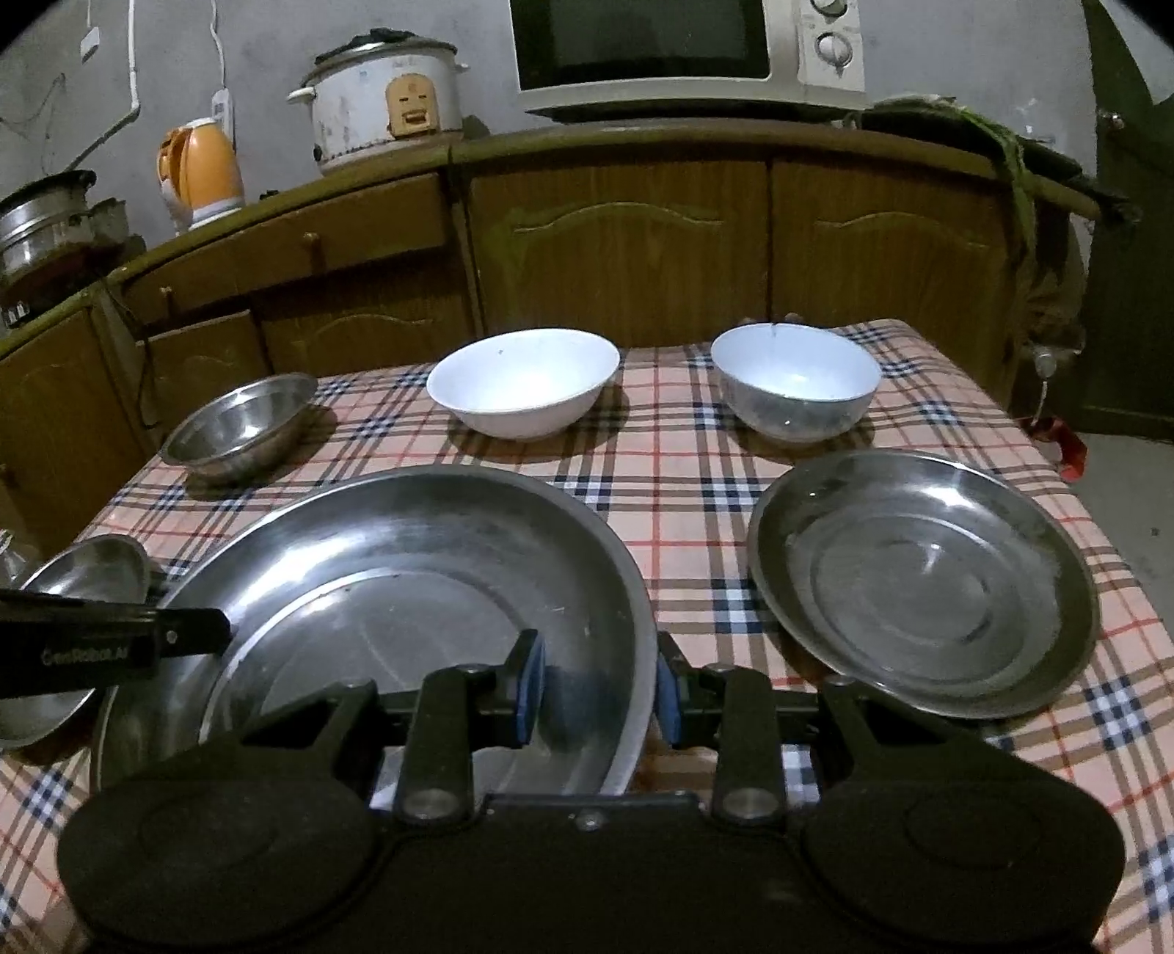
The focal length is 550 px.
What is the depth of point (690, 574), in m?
0.298
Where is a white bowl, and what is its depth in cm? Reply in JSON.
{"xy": [519, 385], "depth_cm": 46.5}
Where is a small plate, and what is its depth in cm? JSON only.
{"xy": [910, 571], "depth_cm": 27.6}
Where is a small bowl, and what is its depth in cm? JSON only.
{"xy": [829, 376], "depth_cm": 39.7}
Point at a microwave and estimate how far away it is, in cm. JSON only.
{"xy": [580, 54], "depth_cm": 52.3}
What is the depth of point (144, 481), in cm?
44.5
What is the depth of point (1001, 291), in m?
0.543
